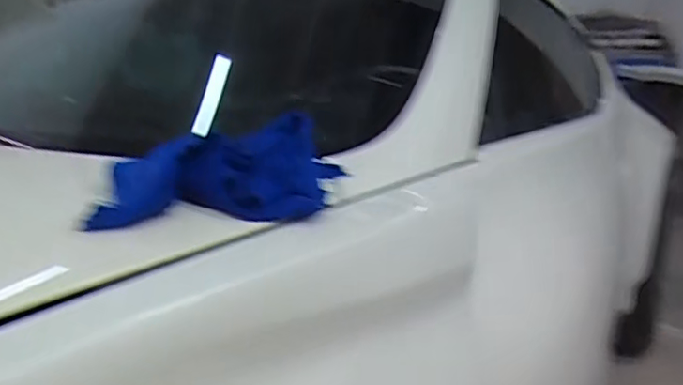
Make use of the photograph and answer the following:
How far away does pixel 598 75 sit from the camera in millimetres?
2095

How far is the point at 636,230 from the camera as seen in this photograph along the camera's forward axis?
5.857 feet

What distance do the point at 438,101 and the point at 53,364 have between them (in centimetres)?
78.5

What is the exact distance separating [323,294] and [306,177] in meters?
0.12

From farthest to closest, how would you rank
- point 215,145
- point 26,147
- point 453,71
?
point 453,71
point 26,147
point 215,145

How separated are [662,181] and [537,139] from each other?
107.0 centimetres

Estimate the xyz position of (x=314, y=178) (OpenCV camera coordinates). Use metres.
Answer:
(-0.025, -0.013, 0.560)

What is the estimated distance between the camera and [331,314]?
18.29 inches

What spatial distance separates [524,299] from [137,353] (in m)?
1.39

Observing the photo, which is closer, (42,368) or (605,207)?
(42,368)

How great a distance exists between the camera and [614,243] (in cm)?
173.3

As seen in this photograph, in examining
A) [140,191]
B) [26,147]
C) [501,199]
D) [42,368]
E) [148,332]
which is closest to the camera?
[42,368]

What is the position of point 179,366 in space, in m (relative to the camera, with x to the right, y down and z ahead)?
(-0.106, 0.114, 0.384)

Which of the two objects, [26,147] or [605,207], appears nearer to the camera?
[26,147]

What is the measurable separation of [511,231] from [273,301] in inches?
43.16

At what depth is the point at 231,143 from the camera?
0.54 m

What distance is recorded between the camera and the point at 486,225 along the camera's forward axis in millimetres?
1358

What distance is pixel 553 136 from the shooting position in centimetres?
109.3

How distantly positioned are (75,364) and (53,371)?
0.01 m

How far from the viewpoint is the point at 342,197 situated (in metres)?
0.57

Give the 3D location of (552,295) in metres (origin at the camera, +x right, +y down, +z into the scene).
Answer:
(0.597, 0.291, 1.666)

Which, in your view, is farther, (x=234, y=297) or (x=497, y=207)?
(x=497, y=207)

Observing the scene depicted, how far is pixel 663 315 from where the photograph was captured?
98.44 inches
